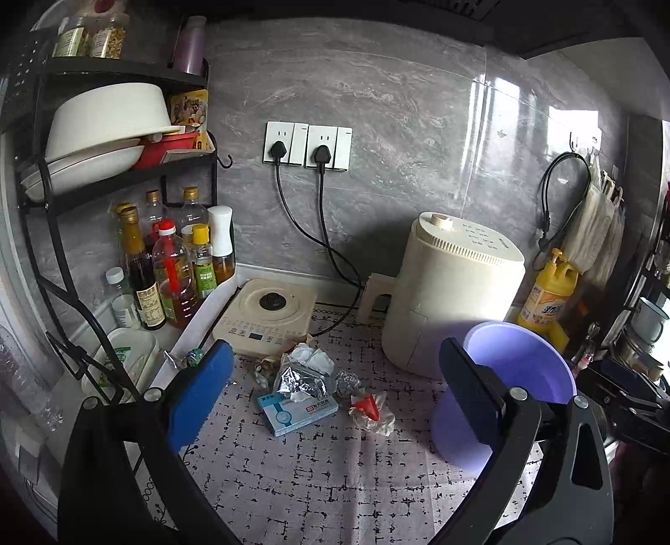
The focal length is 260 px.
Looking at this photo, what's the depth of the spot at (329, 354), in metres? About 0.465 m.
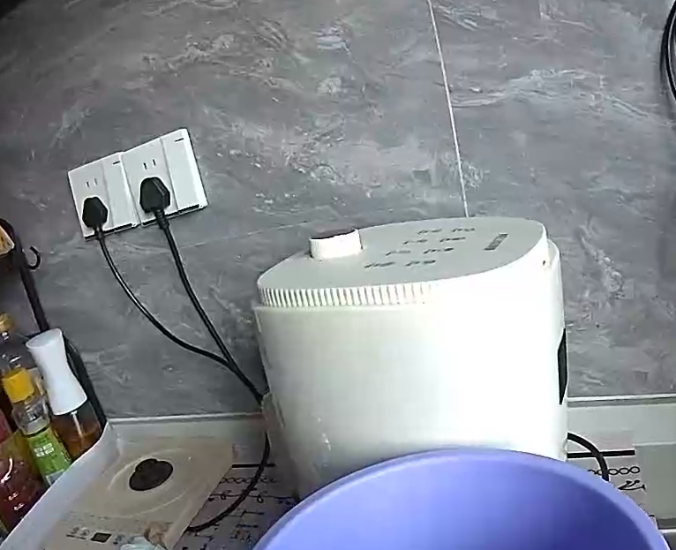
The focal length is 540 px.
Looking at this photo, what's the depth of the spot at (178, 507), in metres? About 0.505 m.
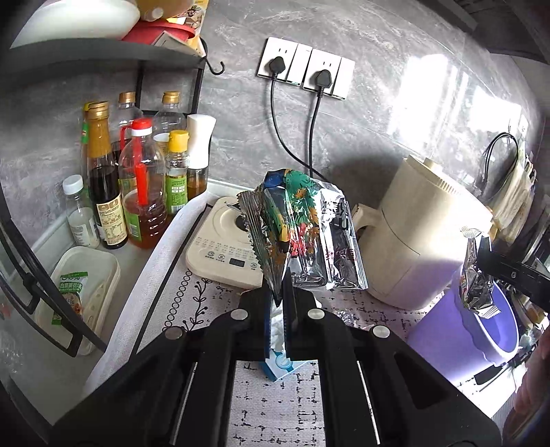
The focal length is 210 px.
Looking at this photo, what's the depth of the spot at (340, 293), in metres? About 0.360 m.
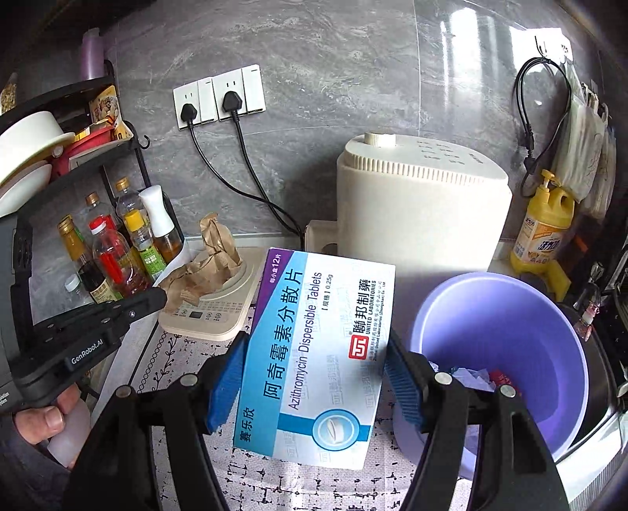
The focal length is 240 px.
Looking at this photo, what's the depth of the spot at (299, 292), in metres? About 0.115 m.
